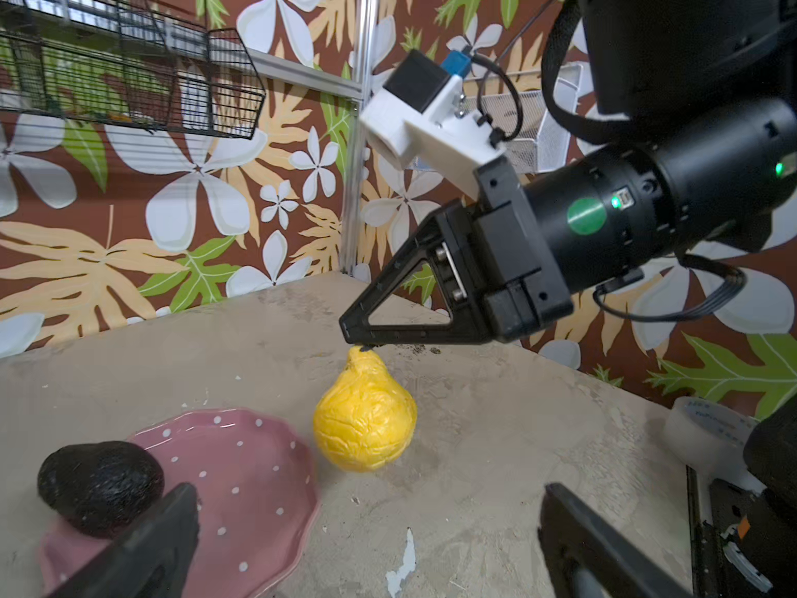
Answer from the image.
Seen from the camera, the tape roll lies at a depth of 0.39m.
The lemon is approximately 0.05m in width.
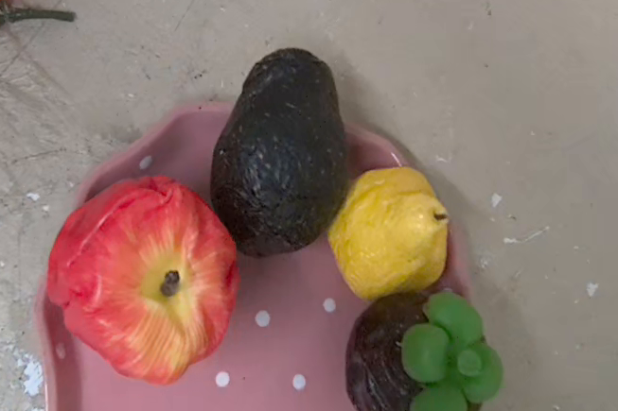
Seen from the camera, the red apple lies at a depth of 0.21m.
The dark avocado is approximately 0.06m in width.
